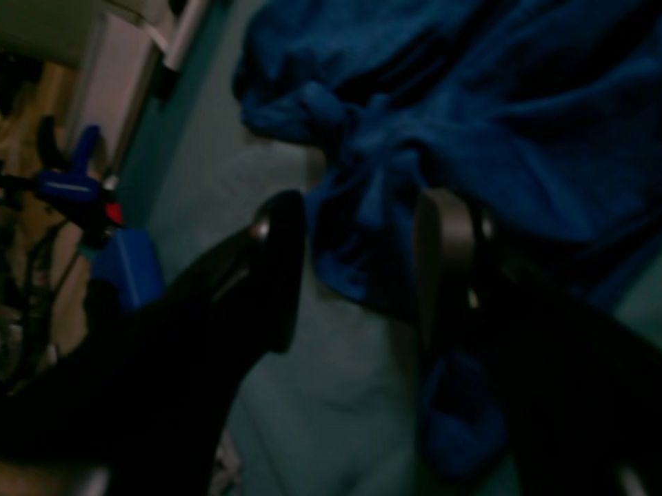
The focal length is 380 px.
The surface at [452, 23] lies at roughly 189 millimeters from the camera.
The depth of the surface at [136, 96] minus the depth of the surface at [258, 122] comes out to 176 millimeters.
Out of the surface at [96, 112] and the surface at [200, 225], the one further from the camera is the surface at [96, 112].
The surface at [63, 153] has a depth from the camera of 527 millimeters.
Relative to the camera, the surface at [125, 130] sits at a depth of 503 millimeters.
